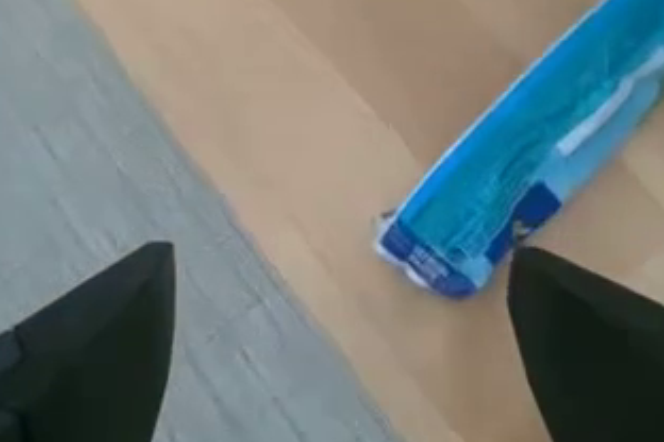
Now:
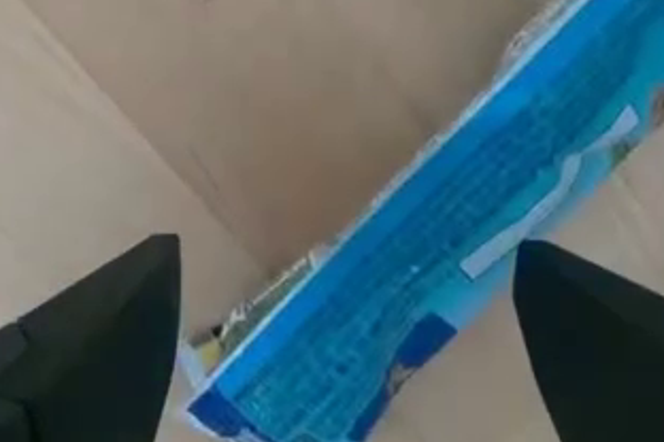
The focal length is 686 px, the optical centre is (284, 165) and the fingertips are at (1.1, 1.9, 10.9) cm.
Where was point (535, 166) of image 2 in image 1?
[599, 80]
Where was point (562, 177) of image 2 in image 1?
[621, 88]
